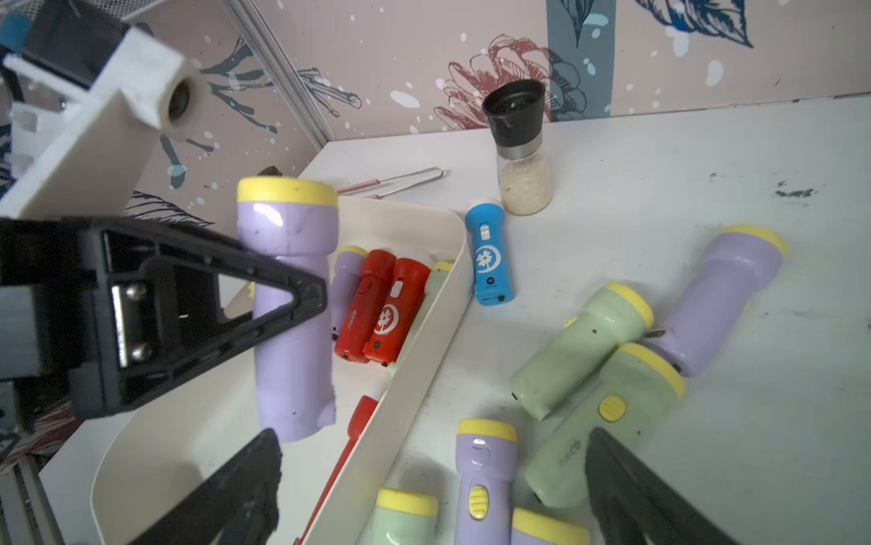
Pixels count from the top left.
### If the robot picked up the blue torch @ (488,257), which horizontal direction would it need to carry it to reach the lilac torch @ (295,373)?
left

### Can you tell me whether the pale green torch @ (632,377) is more than 0.35 metres from the gripper's fingertips in a straight line?
no

### Judging by depth from the camera, is the lilac torch @ (295,373) closer or farther than the blue torch @ (488,257)?
closer

### In the wrist camera image, which vertical direction is the lilac torch @ (295,373) from the blue torch @ (488,257)? Reply with down or up.
down

